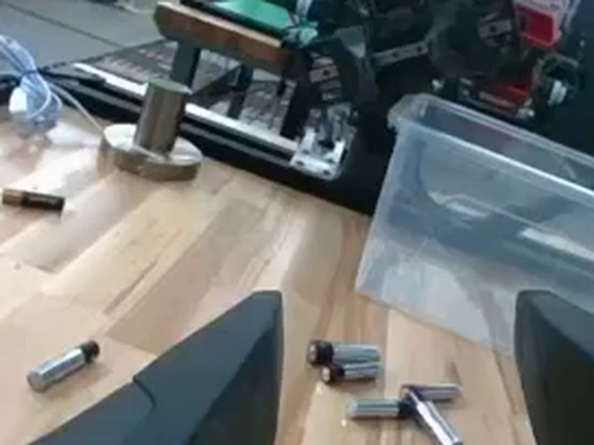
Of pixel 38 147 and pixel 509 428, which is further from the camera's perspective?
pixel 38 147

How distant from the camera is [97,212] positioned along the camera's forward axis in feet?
1.852

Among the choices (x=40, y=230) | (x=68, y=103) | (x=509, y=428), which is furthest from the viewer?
(x=68, y=103)

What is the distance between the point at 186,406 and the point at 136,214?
0.529 m

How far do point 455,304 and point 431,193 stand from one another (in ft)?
0.313

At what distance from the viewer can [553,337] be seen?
0.295 feet

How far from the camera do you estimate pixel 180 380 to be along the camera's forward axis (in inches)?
2.93

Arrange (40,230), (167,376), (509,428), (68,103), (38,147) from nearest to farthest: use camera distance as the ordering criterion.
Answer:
(167,376), (509,428), (40,230), (38,147), (68,103)

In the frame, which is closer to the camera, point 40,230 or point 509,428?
point 509,428

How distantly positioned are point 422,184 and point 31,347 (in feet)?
0.930

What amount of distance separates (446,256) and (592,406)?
0.463 metres

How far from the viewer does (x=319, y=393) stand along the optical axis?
43.5 centimetres

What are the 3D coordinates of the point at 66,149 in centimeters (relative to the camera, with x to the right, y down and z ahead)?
(-21.0, -6.7, 66.1)

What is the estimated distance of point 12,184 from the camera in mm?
564

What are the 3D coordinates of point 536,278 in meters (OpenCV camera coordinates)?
(0.181, 0.042, 0.524)

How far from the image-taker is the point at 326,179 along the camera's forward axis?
2.537ft

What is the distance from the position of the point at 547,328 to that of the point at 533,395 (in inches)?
0.46

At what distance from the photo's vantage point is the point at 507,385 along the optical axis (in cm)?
51.4

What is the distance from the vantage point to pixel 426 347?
52.9 centimetres

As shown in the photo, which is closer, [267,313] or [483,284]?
[267,313]

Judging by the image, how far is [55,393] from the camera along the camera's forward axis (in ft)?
1.202

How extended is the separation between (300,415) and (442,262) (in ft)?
0.618

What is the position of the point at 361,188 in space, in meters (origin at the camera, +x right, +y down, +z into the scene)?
(0.072, -0.038, 0.779)
